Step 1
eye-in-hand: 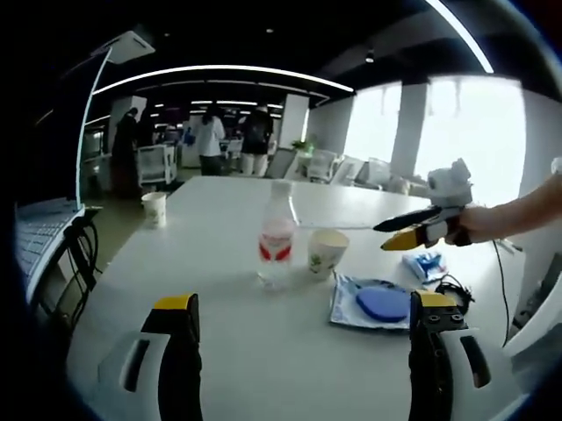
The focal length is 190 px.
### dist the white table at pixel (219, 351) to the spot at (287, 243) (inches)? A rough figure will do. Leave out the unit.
7

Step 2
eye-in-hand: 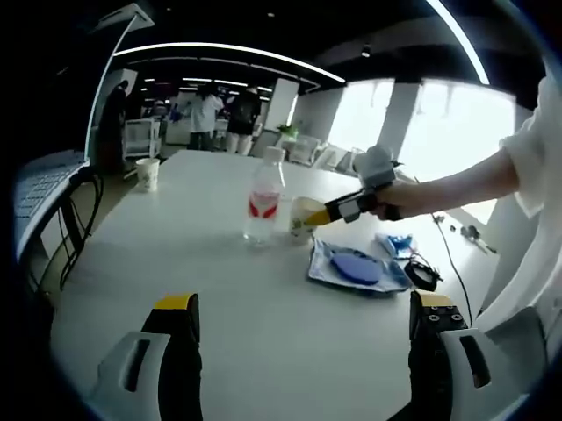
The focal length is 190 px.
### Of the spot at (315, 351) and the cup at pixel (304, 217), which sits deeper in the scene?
cup at pixel (304, 217)

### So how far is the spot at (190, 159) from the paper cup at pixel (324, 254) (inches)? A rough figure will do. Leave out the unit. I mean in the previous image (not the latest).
205

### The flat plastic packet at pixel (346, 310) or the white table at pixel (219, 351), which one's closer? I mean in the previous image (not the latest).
white table

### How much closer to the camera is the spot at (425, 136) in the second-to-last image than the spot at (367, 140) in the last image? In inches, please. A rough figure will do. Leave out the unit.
44

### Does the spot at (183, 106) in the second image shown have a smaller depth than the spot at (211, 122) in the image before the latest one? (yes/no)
No.

